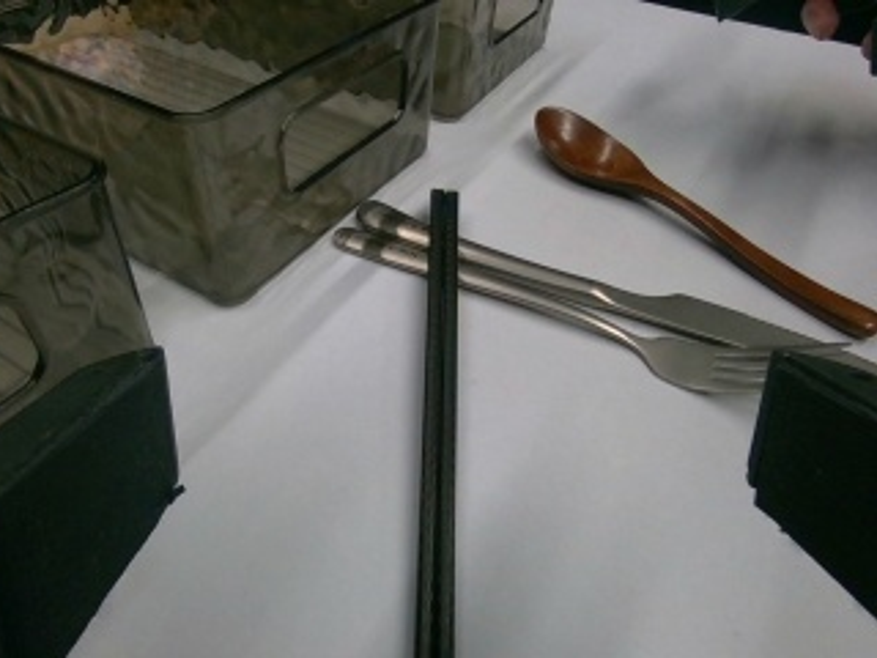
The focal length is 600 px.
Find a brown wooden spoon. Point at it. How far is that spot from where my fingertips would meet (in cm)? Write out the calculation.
Where the fingertips would meet: at (459, 368), depth ≈ 11.4 cm
Brown wooden spoon: at (587, 154), depth ≈ 29.2 cm
Forward = object depth - fingertip depth = 29.2 - 11.4 = 17.8 cm
Right of the fingertips ≈ 7.8 cm
Down from the fingertips ≈ -9.3 cm
Distance = sqrt(forward^2 + right^2 + down^2) = sqrt(17.8^2 + 7.8^2 + (-9.3)^2) = 21.5 cm
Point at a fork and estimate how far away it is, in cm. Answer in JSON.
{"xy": [700, 366], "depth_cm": 21.5}
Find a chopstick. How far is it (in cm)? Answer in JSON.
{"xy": [439, 442], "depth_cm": 18.4}
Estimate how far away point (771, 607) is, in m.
0.161
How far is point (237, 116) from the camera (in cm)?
18.0
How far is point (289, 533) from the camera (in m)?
0.167
